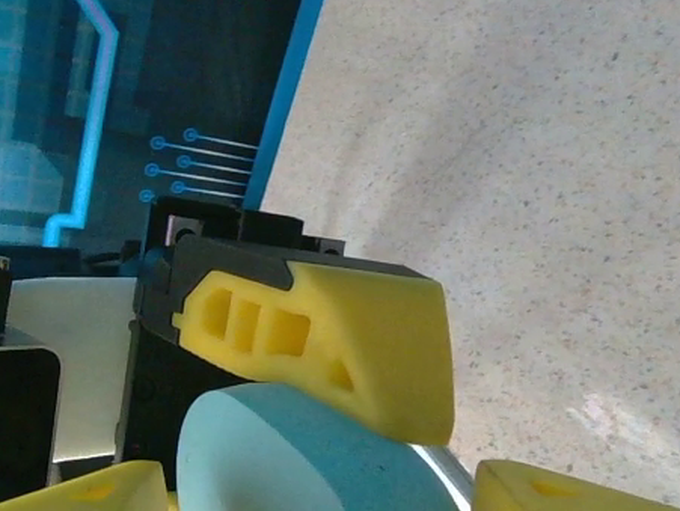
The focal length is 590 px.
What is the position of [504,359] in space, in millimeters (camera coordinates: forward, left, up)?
(421, -116, -74)

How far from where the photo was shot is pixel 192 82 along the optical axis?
72.9 cm

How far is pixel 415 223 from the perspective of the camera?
51.2 cm

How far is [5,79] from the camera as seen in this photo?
0.630 metres

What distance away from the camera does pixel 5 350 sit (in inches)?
4.89

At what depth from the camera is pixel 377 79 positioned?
0.578m

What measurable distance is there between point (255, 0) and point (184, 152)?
20.8 centimetres

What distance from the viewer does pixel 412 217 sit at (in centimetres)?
51.7

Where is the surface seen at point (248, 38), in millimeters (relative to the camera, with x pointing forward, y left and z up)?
(737, 115, 271)

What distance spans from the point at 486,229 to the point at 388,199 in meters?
0.124

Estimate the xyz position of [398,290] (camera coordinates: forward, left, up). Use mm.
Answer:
(112, -11, -7)

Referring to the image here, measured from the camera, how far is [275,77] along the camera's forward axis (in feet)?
2.551

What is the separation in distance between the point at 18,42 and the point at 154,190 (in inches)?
9.09

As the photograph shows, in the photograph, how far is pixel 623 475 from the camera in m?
0.342

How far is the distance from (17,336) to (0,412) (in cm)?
1.8

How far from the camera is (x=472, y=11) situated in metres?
0.479

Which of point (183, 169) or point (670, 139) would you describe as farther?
point (183, 169)

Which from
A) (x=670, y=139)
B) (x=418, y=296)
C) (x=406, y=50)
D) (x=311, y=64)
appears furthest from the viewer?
(x=311, y=64)

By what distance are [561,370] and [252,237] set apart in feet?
0.941

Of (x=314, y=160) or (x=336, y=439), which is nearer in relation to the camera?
(x=336, y=439)

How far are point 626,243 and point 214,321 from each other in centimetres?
30.2

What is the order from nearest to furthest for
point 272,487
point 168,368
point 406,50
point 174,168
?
point 272,487
point 168,368
point 406,50
point 174,168

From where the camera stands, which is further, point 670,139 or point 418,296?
point 670,139
